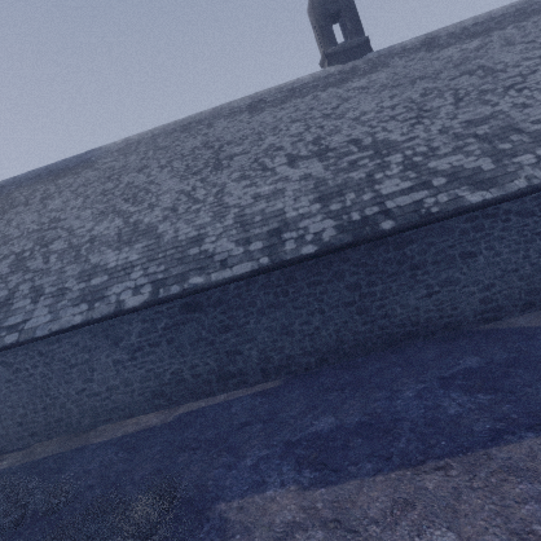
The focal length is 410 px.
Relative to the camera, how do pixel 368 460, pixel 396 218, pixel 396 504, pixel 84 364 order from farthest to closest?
pixel 84 364, pixel 396 218, pixel 368 460, pixel 396 504

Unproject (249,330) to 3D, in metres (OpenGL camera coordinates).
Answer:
(-0.60, -1.50, -11.04)

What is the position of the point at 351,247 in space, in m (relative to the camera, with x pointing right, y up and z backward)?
(1.96, 0.62, -10.52)

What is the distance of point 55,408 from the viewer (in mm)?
11492

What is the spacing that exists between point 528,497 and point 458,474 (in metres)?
0.84

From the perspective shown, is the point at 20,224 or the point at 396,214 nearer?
the point at 396,214

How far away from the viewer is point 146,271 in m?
11.5

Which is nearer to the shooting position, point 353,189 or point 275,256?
point 275,256

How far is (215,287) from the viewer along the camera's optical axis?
10746 mm

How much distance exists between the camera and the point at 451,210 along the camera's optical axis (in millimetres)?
10330

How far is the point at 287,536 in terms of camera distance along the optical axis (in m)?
5.97

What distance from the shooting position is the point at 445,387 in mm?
8522

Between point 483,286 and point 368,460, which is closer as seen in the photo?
point 368,460

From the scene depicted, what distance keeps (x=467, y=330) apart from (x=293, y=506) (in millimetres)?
6504

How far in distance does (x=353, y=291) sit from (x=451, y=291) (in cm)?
232

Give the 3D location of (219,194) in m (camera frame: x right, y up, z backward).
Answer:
(-1.64, 2.43, -12.80)

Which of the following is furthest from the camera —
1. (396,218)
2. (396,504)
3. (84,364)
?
(84,364)

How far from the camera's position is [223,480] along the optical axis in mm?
7556

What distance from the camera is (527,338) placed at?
9.55 meters

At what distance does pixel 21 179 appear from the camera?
55.1ft

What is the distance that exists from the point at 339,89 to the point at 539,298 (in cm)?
954

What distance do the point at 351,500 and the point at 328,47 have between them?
15.7 m

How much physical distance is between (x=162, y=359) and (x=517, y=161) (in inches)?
412
